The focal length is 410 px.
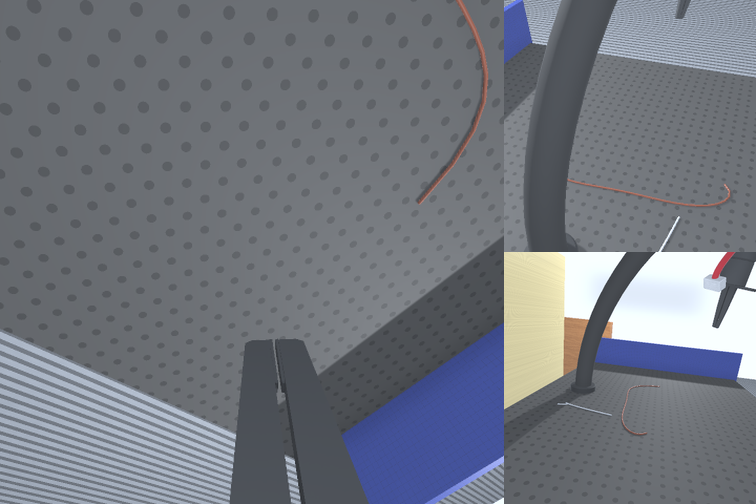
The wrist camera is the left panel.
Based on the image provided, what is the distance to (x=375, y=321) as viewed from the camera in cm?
55.7

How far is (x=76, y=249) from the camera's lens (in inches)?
14.94

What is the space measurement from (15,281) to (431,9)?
1.457 feet

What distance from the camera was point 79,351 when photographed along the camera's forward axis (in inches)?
17.67

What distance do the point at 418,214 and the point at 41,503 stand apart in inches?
92.97

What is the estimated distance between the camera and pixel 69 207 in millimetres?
355

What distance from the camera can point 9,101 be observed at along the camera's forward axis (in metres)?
0.298

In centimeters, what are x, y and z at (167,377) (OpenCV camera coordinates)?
(-10.7, 15.9, 51.0)

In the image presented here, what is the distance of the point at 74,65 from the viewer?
0.976ft

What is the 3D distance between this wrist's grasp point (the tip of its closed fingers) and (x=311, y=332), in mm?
423

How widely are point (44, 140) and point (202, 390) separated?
0.368 metres

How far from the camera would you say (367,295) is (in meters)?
0.524

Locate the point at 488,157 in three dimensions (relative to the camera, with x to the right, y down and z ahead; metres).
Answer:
(0.255, -0.101, 0.453)

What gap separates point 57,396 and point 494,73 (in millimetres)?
1763

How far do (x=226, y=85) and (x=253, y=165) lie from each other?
76mm

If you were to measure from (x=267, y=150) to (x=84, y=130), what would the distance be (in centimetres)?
15.9

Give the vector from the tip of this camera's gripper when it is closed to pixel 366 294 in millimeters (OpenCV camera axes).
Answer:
(137, 26, 397)

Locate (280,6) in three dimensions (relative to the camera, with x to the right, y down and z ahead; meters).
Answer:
(0.022, -0.189, 0.315)

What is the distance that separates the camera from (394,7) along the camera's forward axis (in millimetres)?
339

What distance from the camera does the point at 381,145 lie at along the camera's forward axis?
408 millimetres
